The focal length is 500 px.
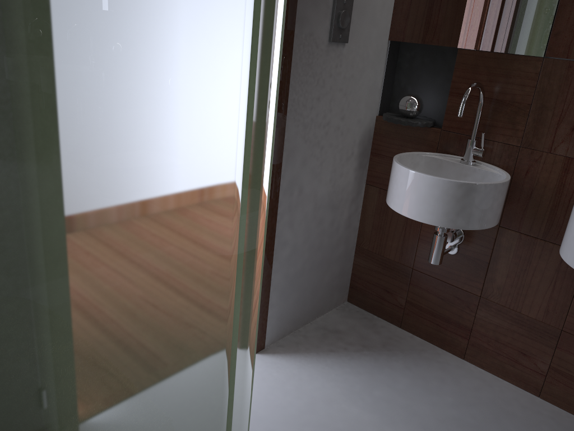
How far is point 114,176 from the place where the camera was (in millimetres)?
483

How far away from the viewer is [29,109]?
41cm

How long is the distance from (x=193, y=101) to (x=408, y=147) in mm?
1744

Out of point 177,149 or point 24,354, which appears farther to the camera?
point 177,149

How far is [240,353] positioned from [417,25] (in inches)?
67.5

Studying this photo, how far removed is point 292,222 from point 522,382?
114cm

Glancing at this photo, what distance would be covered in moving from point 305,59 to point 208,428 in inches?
53.4

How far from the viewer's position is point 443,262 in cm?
214

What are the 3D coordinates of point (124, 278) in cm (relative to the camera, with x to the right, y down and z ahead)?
(-17, 7, 53)

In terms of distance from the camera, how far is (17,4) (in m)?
0.38

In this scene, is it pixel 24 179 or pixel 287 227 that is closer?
pixel 24 179

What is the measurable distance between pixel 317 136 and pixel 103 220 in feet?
4.98

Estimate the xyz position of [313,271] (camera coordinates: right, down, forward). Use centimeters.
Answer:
(12, 25, 223)

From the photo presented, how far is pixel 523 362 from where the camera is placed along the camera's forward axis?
1999mm

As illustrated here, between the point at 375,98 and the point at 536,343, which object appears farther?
the point at 375,98

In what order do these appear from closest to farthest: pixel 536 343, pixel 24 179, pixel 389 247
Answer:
pixel 24 179, pixel 536 343, pixel 389 247

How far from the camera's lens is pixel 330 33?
1807mm

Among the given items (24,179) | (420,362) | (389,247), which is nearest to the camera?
(24,179)

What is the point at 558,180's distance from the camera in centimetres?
178

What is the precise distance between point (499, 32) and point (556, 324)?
43.7 inches

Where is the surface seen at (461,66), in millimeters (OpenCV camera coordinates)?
(676, -576, 1924)

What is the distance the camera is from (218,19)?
1.70ft

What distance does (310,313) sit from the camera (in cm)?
232
